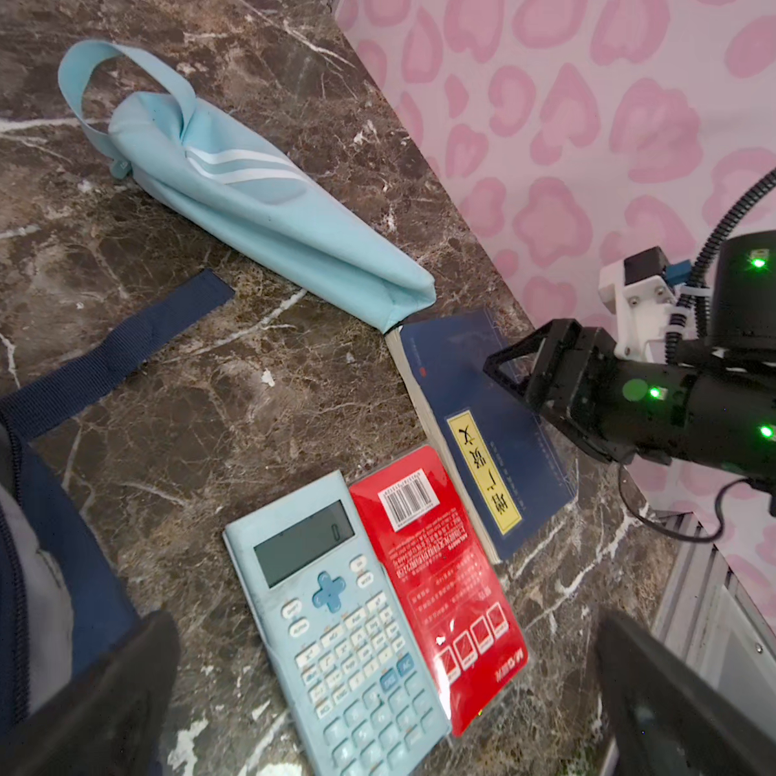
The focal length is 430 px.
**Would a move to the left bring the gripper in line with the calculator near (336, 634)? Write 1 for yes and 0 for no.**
1

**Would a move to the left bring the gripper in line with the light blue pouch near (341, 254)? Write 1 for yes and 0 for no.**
1

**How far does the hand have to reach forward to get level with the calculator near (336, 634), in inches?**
Something like 4.0 inches.

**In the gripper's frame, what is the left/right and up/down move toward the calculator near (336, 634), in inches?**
Aligning the claw with the calculator near (336, 634) in gripper coordinates takes 1.0 inches to the left and 5.6 inches down.

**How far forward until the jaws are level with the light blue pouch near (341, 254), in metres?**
Around 0.238 metres to go.

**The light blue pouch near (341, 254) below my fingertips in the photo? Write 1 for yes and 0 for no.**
0.

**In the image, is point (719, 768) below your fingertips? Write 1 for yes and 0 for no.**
1.

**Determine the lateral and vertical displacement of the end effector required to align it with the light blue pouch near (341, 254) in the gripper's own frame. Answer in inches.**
It's 1.0 inches to the left and 1.2 inches up in the gripper's frame.

